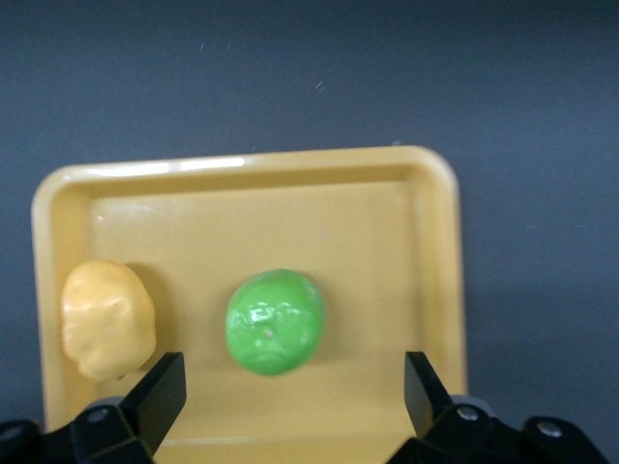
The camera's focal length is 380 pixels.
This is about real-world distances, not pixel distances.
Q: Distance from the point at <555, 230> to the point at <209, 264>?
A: ~300 millimeters
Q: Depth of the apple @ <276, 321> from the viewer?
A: ~250 millimeters
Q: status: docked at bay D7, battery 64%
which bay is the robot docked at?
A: it's docked at bay D7.
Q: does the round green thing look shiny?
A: yes, it has a shiny surface.
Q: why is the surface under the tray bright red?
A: it's not red, it's dark blue-grey.
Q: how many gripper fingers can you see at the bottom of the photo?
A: there are two gripper fingers.
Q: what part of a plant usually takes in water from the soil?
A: the roots
